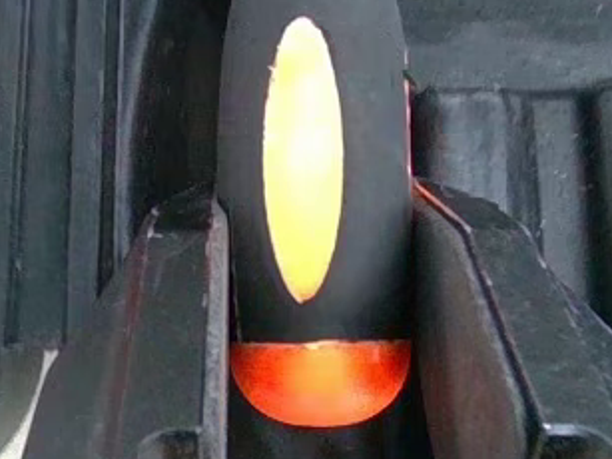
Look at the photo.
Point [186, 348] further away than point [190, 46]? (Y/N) N
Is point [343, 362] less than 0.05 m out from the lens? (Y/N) N
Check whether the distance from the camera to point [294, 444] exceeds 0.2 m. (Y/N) N
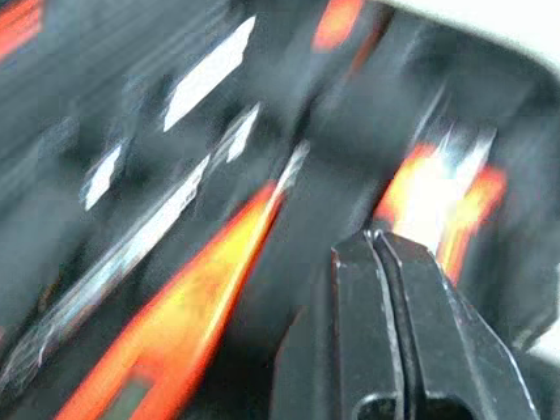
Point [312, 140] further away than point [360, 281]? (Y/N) Y
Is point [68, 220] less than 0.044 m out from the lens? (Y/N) N
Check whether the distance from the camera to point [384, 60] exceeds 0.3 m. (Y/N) N
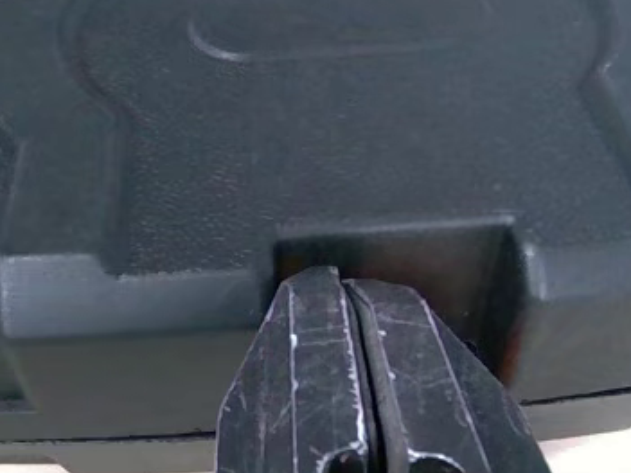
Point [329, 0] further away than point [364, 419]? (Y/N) Y
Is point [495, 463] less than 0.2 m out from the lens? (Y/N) Y
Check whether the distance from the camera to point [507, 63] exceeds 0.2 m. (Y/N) N
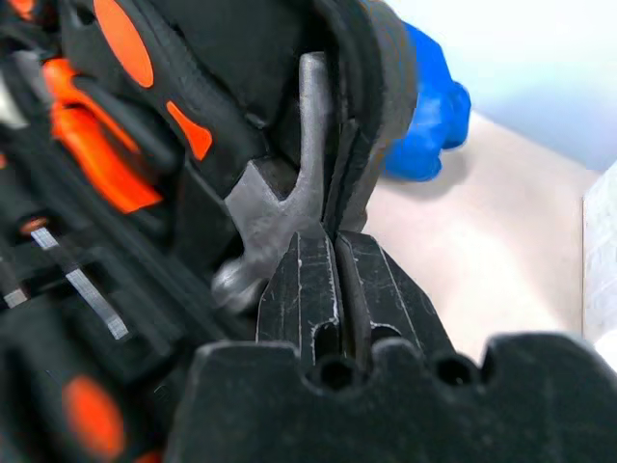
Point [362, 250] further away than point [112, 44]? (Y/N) N
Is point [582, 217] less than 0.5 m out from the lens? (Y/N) Y
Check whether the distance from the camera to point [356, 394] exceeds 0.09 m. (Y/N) N
